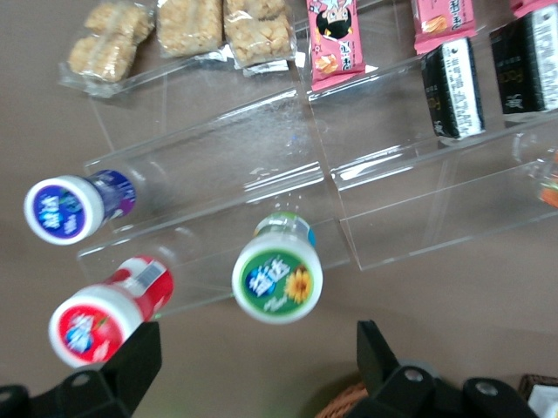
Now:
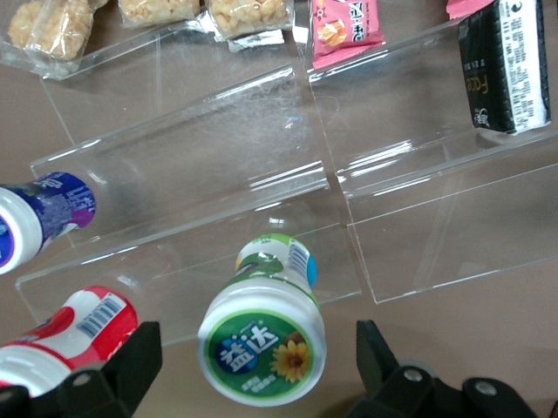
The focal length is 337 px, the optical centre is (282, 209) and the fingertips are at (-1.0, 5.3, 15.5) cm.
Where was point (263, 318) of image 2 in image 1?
[280, 254]
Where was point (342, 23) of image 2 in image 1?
[334, 56]
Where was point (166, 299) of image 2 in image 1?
[197, 266]
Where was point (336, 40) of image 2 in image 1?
[329, 69]
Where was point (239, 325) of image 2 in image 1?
[263, 260]
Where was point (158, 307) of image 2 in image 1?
[191, 273]
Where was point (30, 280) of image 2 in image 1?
[87, 253]
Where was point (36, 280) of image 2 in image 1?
[92, 253]
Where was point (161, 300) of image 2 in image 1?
[193, 266]
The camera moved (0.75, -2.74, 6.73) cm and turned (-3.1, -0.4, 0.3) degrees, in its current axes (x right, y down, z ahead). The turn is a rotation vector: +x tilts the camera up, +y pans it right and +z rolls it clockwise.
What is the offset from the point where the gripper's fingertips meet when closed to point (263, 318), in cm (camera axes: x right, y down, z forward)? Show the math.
Match in image 1: (280, 254)
Lens distortion: small
Corrected for the turn = (280, 254) rotated by (3.1, 0.4, -0.3) degrees = (283, 236)
Disparity in y = 236 - 318 = -82 px
Pixels from centre = 236 - 209 = 27 px
Depth = (focal length * move down - pixels from centre * move ahead) / disparity = (337 * (-2.74) - 27 * 6.73) / (-82) = (-923.38 - 181.71) / (-82) = -1105.09 / (-82) = 13.5 cm
Right of the camera = (x - centre x) * depth / focal length = (263 - 282) * 13.5 / 337 = -0.8 cm
Down from the camera = (y - centre y) * depth / focal length = (318 - 209) * 13.5 / 337 = 4.4 cm
From the fingertips = (right, down, depth) - fingertips = (-0.8, 4.4, 13.5) - (-1.0, 5.3, 15.5) = (0.2, -0.9, -2.0) cm
Is that point where the fingertips would close? maybe
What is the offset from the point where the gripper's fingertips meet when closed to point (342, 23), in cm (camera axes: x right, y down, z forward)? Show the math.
Match in image 1: (334, 56)
Lens distortion: small
Corrected for the turn = (334, 56) rotated by (3.1, 0.4, -0.3) degrees = (337, 33)
Disparity in y = 33 - 23 = 10 px
Pixels from centre = 33 - 209 = -176 px
Depth = (focal length * move down - pixels from centre * move ahead) / disparity = (337 * (-2.74) - (-176) * 6.73) / 10 = (-923.38 - (-1184.48)) / 10 = 261.1 / 10 = 26.1 cm
Right of the camera ≈ 4.7 cm
Down from the camera ≈ -14.6 cm
From the fingertips = (right, down, depth) - fingertips = (4.7, -14.6, 26.1) - (-1.0, 5.3, 15.5) = (5.7, -19.9, 10.6) cm
Is that point where the fingertips would close? no
